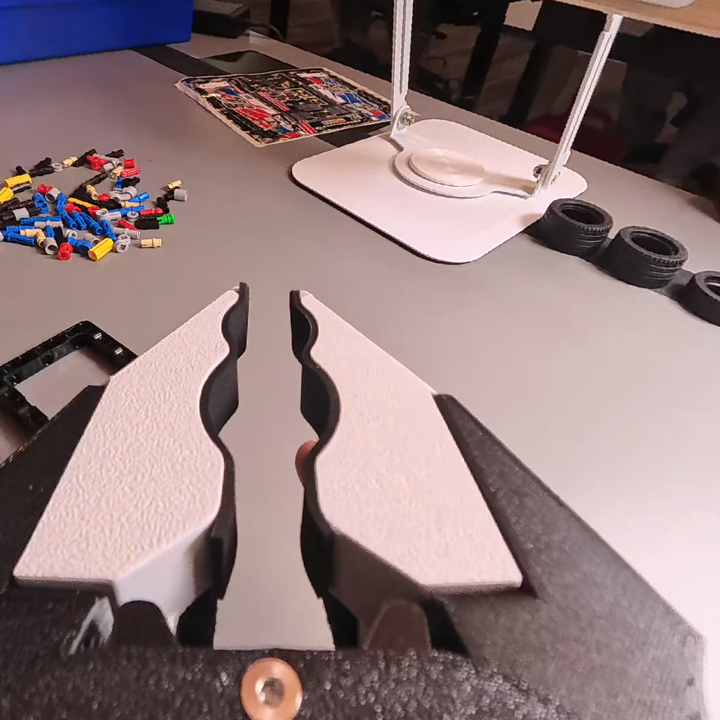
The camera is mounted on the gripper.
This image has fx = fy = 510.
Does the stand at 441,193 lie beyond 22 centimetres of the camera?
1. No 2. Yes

2

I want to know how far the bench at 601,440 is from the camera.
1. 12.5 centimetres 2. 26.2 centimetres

2

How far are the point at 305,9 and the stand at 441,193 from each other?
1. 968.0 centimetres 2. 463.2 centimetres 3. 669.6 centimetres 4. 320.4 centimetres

4

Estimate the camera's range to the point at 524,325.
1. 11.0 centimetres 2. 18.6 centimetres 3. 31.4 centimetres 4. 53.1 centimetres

3

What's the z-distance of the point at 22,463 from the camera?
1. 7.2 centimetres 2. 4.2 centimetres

1

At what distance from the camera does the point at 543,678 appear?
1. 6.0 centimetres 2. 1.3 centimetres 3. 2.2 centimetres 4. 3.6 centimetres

1

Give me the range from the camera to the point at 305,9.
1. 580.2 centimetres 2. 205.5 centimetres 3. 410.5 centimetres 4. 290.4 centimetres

4

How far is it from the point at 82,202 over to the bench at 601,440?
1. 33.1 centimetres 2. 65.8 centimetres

1

